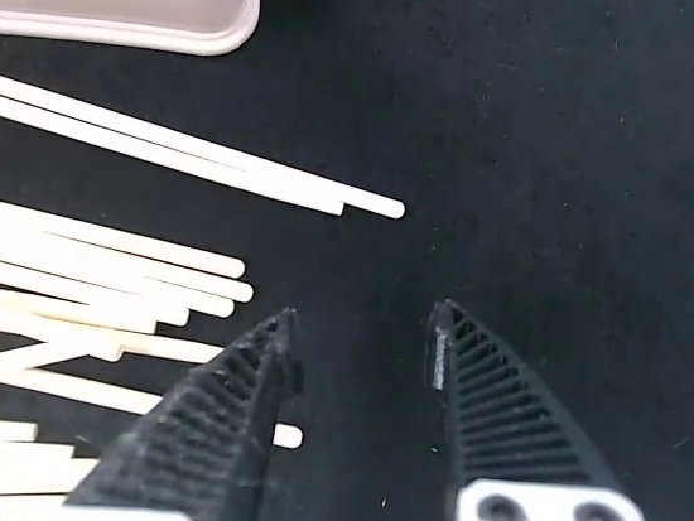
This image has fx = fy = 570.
distance from camera to pixel (x=683, y=8):
0.221 m
camera depth of pixel (x=41, y=88):
0.179 m
pixel (x=324, y=406) or pixel (x=552, y=88) in front:
pixel (x=324, y=406)
